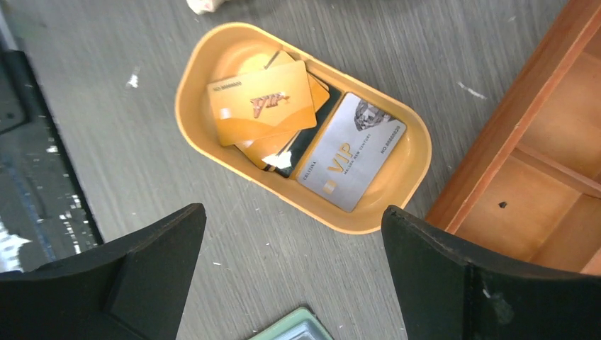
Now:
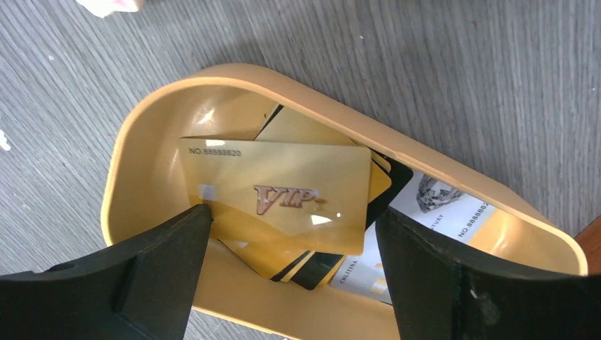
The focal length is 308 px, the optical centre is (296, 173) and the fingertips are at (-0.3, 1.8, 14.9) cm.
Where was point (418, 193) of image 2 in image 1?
[355, 116]
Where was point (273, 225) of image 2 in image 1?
[264, 122]
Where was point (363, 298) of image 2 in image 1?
[317, 195]
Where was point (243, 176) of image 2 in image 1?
[243, 96]
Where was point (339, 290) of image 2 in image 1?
[303, 185]
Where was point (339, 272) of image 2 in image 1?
[303, 169]
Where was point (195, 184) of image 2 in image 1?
[218, 110]
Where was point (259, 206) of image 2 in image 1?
[254, 112]
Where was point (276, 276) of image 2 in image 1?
[266, 167]
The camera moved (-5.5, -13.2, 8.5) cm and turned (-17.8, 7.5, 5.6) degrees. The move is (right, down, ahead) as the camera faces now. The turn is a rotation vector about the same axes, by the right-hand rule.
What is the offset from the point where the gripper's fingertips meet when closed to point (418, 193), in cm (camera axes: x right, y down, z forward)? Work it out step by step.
In image 1: (355, 116)
Lens distortion: small
With the camera's turn undone = (355, 116) rotated by (17.8, -7.5, -5.6) degrees = (307, 5)
Parallax in y = 5 - 193 = -188 px
Pixels from centre = 5 - 173 = -168 px
Depth = (focal length × move down - pixels from centre × move ahead) / parallax = (308 × (-13.2) - (-168) × 8.5) / (-188) = (-4065.6 - (-1428)) / (-188) = -2637.6 / (-188) = 14.0 cm
Right of the camera = (x - centre x) × depth / focal length = (418 - 296) × 14.0 / 308 = 5.5 cm
Down from the camera = (y - centre y) × depth / focal length = (193 - 173) × 14.0 / 308 = 0.9 cm
Offset = (right, down, depth) - fingertips = (5.5, 0.9, 14.0) - (-0.3, 1.8, 14.9) = (5.8, -0.9, -0.9) cm
Would closing now pinch that exact spot? no
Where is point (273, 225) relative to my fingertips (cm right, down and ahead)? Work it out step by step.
In image 1: (264, 122)
Lens distortion: small
With the camera's turn undone = (264, 122) rotated by (17.8, -7.5, -5.6) degrees = (206, 18)
Parallax in y = 18 - 225 = -207 px
Pixels from centre = 18 - 173 = -155 px
Depth = (focal length × move down - pixels from centre × move ahead) / parallax = (308 × (-13.2) - (-155) × 8.5) / (-207) = (-4065.6 - (-1317.5)) / (-207) = -2748.1 / (-207) = 13.3 cm
Right of the camera = (x - centre x) × depth / focal length = (273 - 296) × 13.3 / 308 = -1.0 cm
Down from the camera = (y - centre y) × depth / focal length = (225 - 173) × 13.3 / 308 = 2.2 cm
Offset = (right, down, depth) - fingertips = (-1.0, 2.2, 13.3) - (-0.3, 1.8, 14.9) = (-0.7, 0.4, -1.6) cm
Would closing now pinch that exact spot? yes
